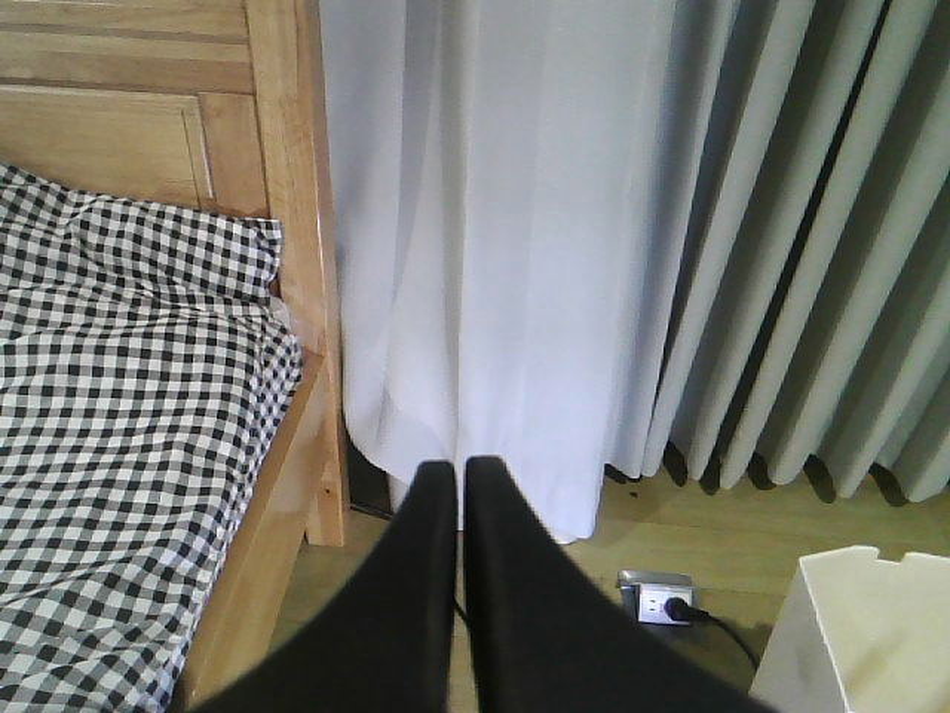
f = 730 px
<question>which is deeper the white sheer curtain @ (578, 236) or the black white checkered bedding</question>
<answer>white sheer curtain</answer>
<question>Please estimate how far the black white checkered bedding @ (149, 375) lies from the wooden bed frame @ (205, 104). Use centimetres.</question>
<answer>31.6</answer>
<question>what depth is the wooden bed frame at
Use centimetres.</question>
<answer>84.1</answer>
